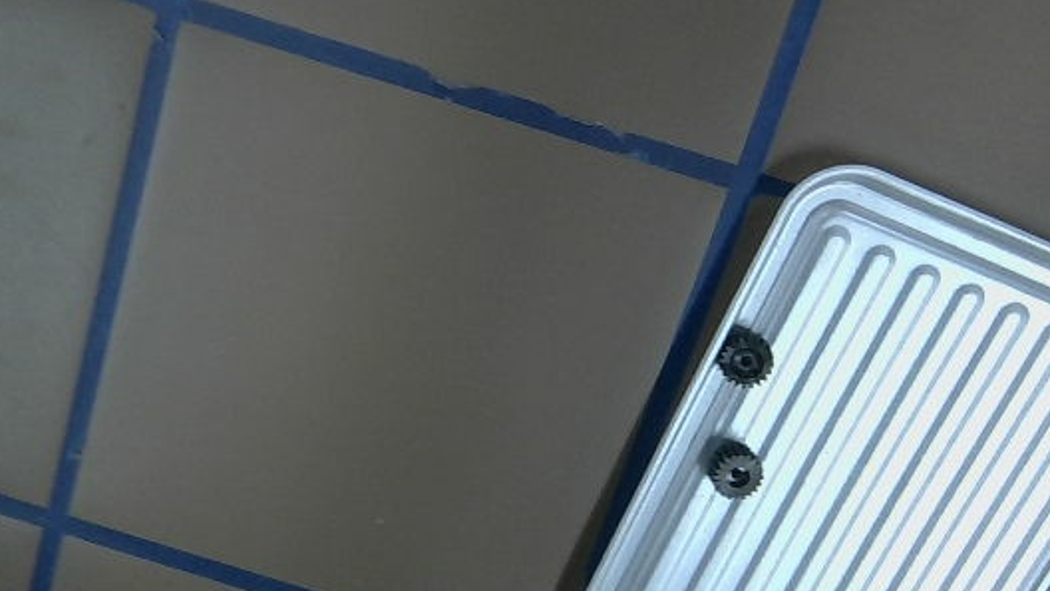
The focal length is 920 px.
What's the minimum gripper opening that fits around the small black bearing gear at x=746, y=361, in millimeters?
21 millimeters
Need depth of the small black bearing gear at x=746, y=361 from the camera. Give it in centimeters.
37.7 centimeters
